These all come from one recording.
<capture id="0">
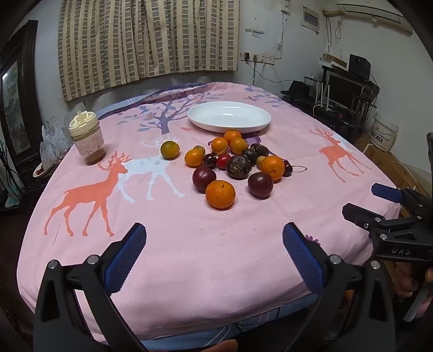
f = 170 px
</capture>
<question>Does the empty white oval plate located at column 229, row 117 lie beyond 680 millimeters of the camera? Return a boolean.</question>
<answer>False</answer>
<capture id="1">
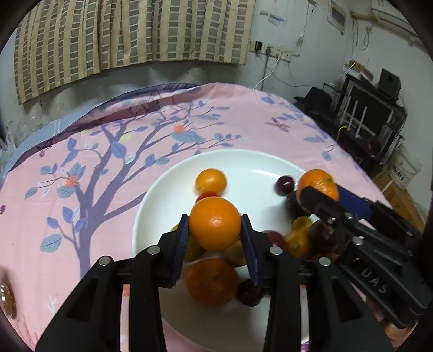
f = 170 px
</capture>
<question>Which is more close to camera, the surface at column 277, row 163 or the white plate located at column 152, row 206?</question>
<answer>The white plate located at column 152, row 206</answer>
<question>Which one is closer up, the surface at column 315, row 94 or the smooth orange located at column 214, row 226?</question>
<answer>The smooth orange located at column 214, row 226</answer>
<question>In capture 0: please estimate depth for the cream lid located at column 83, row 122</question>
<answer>About 279 millimeters</answer>
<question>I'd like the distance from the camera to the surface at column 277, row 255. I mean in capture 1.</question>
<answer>About 69 millimeters</answer>
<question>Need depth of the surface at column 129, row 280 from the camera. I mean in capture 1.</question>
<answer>About 62 millimeters</answer>
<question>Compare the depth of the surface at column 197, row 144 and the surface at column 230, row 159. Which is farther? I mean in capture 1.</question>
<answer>The surface at column 197, row 144</answer>
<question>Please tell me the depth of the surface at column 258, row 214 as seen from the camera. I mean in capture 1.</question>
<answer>About 205 millimeters</answer>
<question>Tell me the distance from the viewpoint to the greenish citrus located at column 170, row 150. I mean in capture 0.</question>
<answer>About 337 millimeters</answer>
